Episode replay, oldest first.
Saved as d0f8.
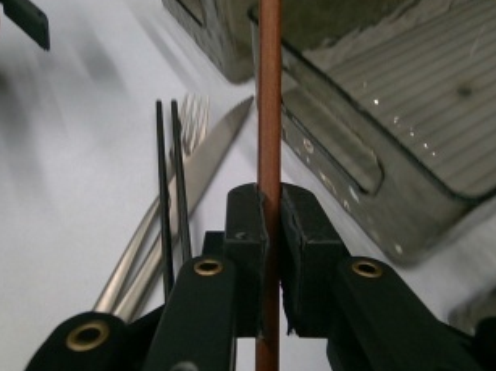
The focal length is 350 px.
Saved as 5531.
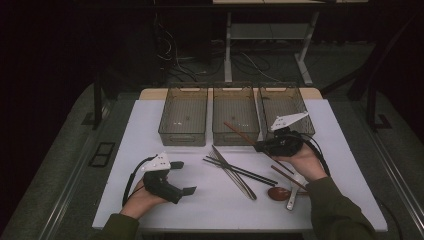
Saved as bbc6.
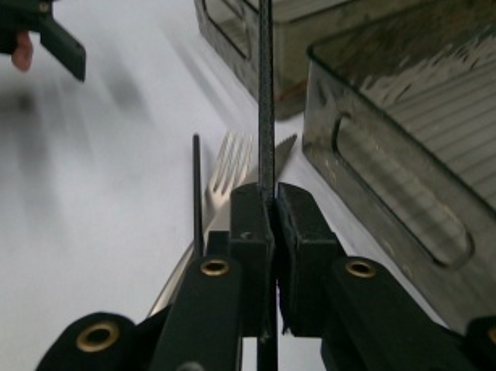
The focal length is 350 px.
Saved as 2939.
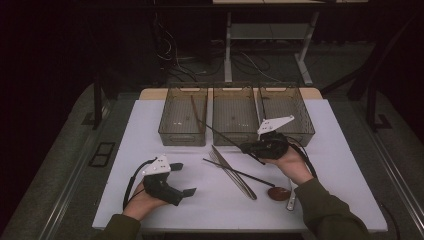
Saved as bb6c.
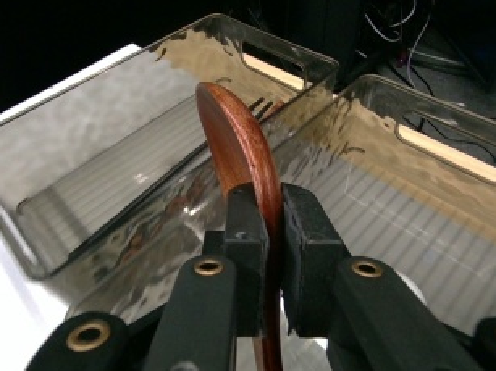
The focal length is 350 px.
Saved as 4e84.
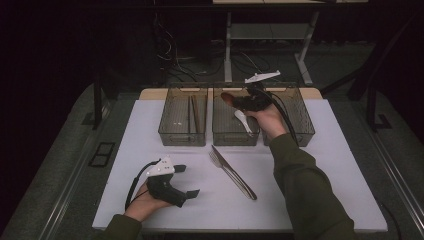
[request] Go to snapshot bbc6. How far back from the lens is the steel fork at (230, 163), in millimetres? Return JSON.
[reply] {"value_mm": 228}
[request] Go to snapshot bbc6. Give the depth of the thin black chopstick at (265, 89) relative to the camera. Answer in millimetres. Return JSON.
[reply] {"value_mm": 116}
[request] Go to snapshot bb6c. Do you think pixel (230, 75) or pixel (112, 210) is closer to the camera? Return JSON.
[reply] {"value": "pixel (112, 210)"}
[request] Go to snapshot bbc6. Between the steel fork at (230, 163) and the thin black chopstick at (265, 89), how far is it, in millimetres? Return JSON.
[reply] {"value_mm": 114}
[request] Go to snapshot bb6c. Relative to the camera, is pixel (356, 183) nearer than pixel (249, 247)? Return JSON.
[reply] {"value": false}
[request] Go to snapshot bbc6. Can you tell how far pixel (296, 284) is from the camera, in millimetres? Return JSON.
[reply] {"value_mm": 73}
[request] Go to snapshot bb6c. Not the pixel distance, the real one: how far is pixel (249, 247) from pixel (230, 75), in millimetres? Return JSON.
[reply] {"value_mm": 348}
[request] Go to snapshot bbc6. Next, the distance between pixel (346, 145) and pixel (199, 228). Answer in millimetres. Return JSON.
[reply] {"value_mm": 92}
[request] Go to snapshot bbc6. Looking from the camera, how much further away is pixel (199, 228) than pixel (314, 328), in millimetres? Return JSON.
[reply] {"value_mm": 126}
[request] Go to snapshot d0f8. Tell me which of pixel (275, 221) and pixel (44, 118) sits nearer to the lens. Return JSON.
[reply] {"value": "pixel (275, 221)"}
